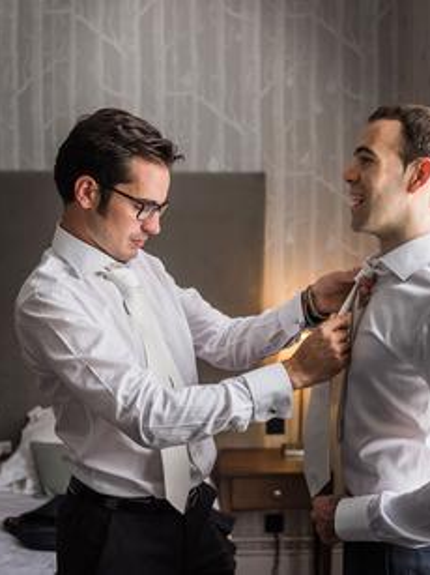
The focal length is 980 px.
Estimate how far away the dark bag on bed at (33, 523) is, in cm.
294.7
